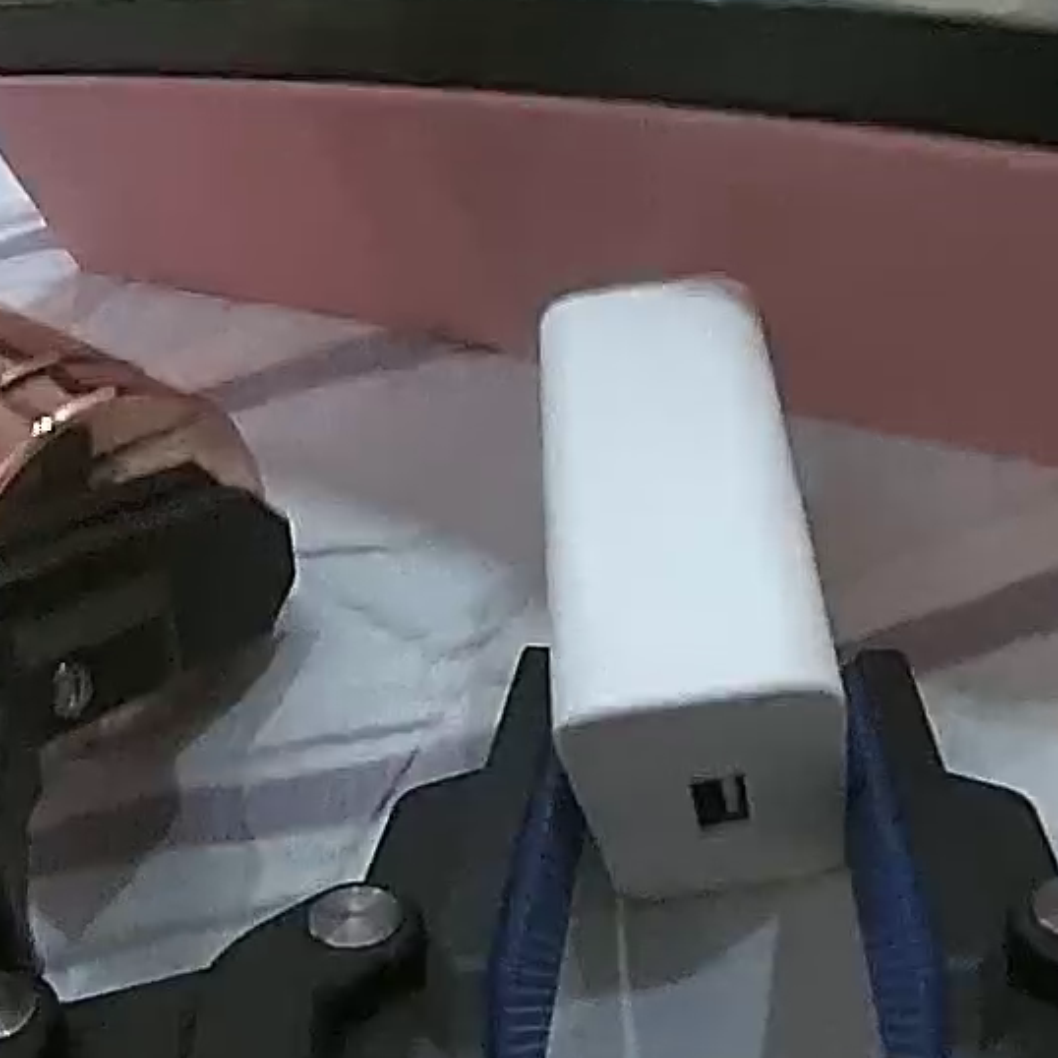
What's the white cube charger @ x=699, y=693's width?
It measures about 0.022 m.
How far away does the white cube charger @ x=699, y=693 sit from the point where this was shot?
That's 0.089 m.
